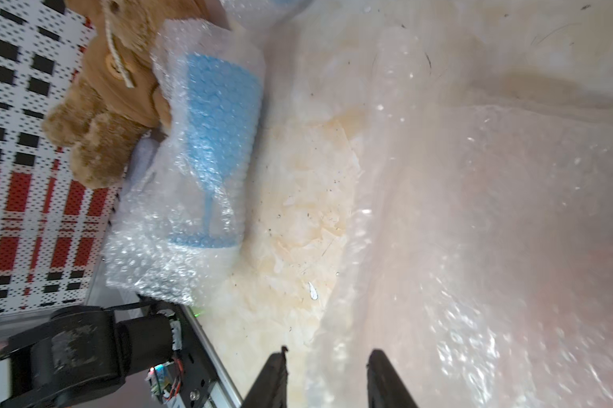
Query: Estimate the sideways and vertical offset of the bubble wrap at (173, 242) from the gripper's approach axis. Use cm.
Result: It's 14.3 cm left and 4.0 cm down in the gripper's frame.
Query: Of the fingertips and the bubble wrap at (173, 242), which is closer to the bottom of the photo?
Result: The fingertips are closer to the bottom edge than the bubble wrap at (173, 242).
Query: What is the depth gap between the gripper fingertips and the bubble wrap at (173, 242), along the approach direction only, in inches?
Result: Roughly 6.1 in.
